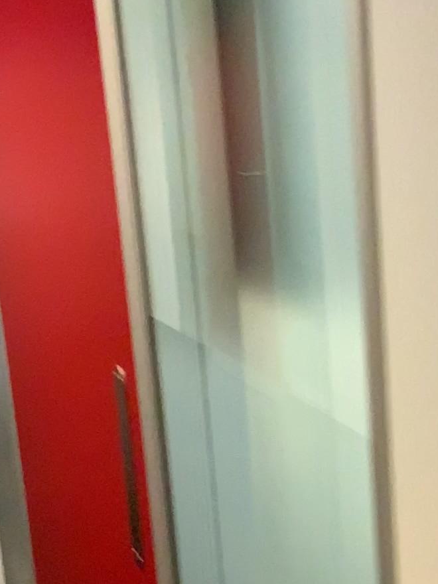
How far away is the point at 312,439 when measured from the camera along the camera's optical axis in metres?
0.97

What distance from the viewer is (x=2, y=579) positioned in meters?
2.60

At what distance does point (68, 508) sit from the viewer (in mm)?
1541

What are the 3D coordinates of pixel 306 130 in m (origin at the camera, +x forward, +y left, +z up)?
(0.90, -0.07, 0.14)

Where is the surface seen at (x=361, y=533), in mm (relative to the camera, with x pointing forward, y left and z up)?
(927, -127, -215)

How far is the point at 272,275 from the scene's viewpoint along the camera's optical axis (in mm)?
982

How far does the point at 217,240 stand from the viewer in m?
0.99

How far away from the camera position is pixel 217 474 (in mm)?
1028

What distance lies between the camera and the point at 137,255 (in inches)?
40.4

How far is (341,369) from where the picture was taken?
89cm

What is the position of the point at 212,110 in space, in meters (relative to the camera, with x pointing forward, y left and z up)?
(0.97, 0.01, 0.16)

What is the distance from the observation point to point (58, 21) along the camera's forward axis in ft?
3.83
